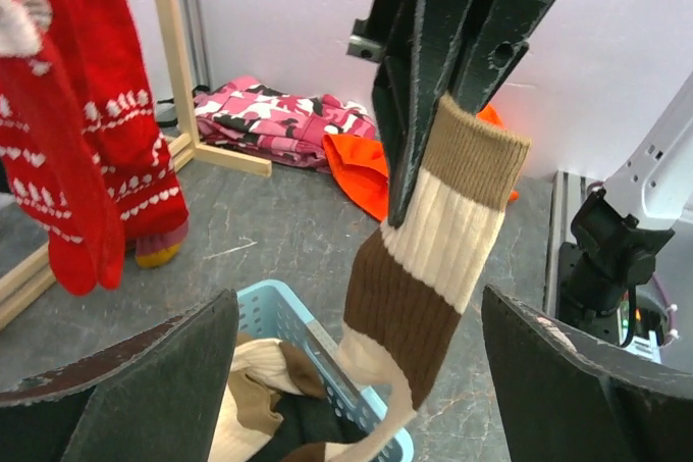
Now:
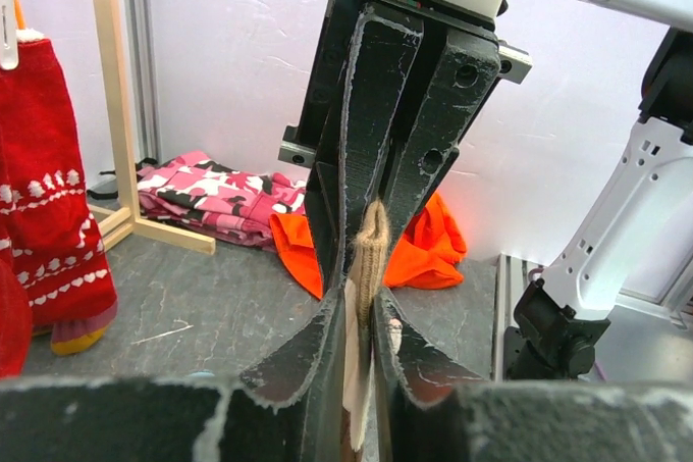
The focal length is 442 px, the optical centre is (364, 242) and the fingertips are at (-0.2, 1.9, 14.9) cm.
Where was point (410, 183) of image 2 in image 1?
[479, 77]
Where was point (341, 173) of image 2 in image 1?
[414, 67]
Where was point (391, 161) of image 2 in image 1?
[462, 55]
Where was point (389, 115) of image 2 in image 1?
[464, 7]
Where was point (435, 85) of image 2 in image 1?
out of view
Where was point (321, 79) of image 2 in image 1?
out of view
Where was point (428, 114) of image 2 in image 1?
[503, 5]
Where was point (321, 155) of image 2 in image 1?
[391, 49]
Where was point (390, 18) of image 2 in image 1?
out of view
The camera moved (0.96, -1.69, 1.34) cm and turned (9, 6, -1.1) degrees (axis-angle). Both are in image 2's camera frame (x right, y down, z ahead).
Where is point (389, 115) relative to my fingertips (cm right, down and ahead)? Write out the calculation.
Same point in image 1: (464, 7)
Lens distortion: too large to triangulate
Depth ~ 15.9 cm
Right of the camera = (x - centre x) * depth / focal length = (389 - 364) * 15.9 / 442 = 0.9 cm
Down from the camera = (y - centre y) * depth / focal length = (115 - 242) * 15.9 / 442 = -4.6 cm
From the fingertips = (right, down, depth) - fingertips = (0.9, -4.6, 15.9) - (-0.2, 1.9, 14.9) = (1.1, -6.5, 1.0) cm
Is that point where the fingertips would close? no
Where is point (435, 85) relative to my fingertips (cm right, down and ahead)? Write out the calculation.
Same point in image 1: out of view, so can't triangulate
Depth ~ 15.4 cm
Right of the camera = (x - centre x) * depth / focal length = (435 - 364) * 15.4 / 442 = 2.5 cm
Down from the camera = (y - centre y) * depth / focal length = (85 - 242) * 15.4 / 442 = -5.5 cm
From the fingertips = (right, down, depth) - fingertips = (2.5, -5.5, 15.4) - (-0.2, 1.9, 14.9) = (2.7, -7.4, 0.5) cm
Is that point where the fingertips would close? no
